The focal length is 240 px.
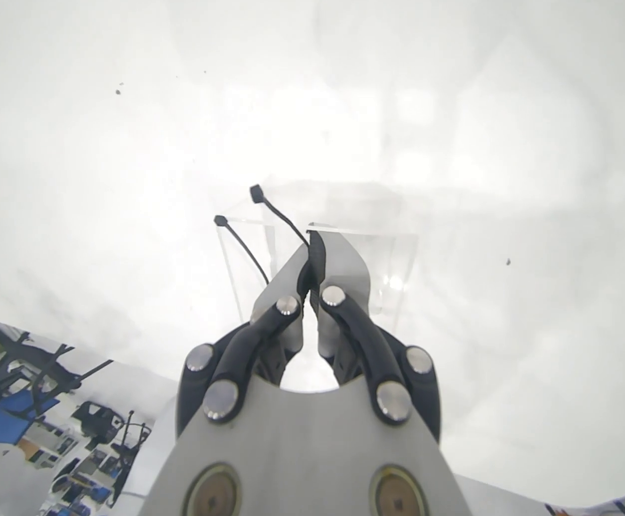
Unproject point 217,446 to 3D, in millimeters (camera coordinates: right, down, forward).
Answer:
(-24, 48, 59)

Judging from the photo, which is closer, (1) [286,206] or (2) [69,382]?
(1) [286,206]

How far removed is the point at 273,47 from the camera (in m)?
0.10

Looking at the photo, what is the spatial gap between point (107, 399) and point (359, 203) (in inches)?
187.02

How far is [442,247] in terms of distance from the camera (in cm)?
12.9

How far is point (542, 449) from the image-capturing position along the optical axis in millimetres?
206

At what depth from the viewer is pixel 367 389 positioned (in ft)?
0.22

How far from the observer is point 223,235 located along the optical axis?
16.7 cm

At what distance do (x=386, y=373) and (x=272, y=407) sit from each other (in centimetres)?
3.4

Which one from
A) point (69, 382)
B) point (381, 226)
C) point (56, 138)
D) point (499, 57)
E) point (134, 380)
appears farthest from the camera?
point (134, 380)

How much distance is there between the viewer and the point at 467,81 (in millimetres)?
86

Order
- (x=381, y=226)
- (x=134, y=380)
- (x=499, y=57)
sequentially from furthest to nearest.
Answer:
(x=134, y=380) > (x=381, y=226) > (x=499, y=57)

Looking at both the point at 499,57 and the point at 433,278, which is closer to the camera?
the point at 499,57

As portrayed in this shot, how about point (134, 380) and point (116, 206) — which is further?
point (134, 380)

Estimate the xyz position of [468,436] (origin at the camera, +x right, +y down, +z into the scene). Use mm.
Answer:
(154, 174, 225)

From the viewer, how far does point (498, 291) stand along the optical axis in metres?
0.14

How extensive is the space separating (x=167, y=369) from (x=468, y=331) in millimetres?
376

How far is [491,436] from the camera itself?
216 millimetres

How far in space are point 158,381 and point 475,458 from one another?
3.05 meters

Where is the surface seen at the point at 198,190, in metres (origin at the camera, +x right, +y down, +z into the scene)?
(-0.076, -0.046, 0.150)

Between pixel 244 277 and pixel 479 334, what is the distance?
0.18 meters

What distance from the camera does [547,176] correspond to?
0.10 meters

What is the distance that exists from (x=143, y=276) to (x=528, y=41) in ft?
0.99
